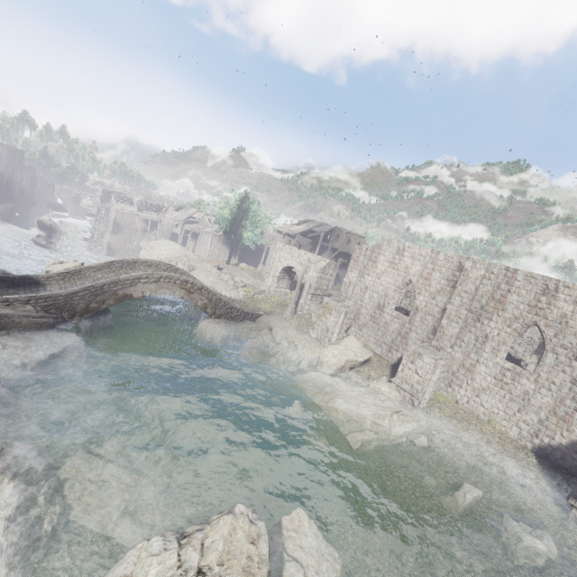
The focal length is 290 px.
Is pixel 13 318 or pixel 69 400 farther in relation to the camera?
pixel 13 318

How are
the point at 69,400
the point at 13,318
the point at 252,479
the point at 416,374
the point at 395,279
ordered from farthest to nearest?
1. the point at 395,279
2. the point at 416,374
3. the point at 13,318
4. the point at 69,400
5. the point at 252,479

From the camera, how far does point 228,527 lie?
6.75 metres

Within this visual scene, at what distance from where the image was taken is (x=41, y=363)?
47.8 feet

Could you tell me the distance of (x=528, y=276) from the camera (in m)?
17.8

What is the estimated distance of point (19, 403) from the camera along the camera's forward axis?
12164 mm

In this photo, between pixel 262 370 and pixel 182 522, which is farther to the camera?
pixel 262 370

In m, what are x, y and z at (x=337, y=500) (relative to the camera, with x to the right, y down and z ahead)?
(2.08, 8.99, 12.21)

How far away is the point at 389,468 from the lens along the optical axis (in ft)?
47.2

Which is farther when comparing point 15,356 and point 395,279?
point 395,279

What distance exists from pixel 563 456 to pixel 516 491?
4.29 m

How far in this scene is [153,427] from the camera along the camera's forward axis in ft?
44.6

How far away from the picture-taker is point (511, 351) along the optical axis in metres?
24.3

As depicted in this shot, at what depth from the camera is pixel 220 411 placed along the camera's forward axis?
1602cm

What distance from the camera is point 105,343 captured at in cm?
1862

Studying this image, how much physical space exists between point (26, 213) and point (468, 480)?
295ft

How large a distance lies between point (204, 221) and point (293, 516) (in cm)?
5515

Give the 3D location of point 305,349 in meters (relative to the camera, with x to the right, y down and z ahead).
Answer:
(1.40, 5.10, 24.19)

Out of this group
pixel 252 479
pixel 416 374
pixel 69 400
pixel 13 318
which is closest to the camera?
pixel 252 479

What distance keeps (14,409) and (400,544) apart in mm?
16163

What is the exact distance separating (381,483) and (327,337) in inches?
522

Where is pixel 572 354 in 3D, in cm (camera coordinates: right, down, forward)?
(1576, 368, 1603)

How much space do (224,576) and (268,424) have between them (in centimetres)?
1011
